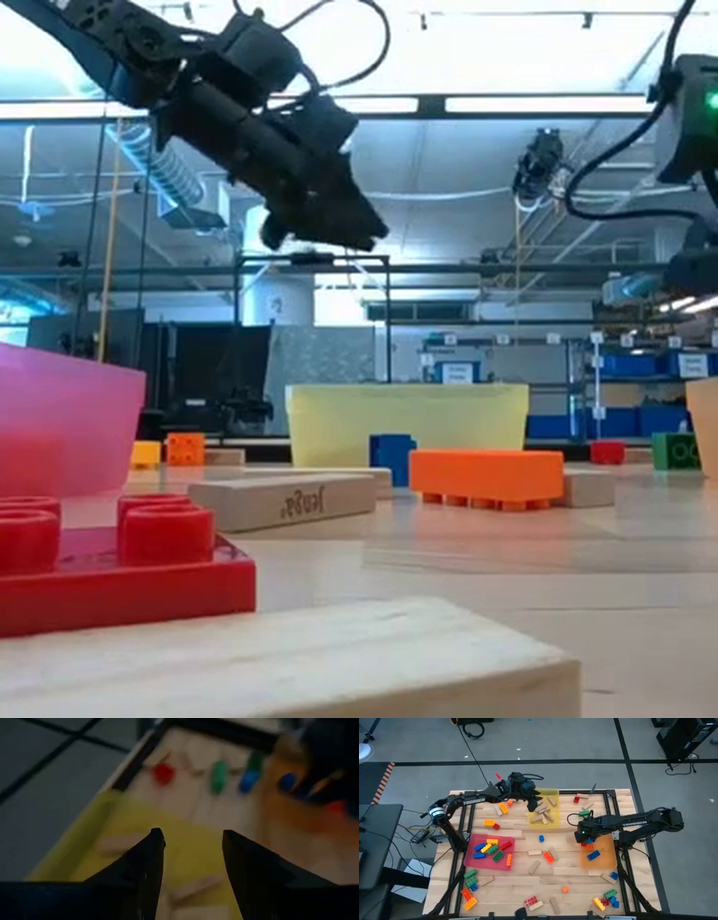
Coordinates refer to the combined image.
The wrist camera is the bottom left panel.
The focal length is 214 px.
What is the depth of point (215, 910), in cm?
26.8
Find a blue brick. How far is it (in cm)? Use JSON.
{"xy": [249, 782], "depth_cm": 40.7}
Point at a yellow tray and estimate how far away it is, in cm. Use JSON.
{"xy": [96, 825], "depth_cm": 31.5}
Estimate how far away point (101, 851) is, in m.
0.303
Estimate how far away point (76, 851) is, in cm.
28.6
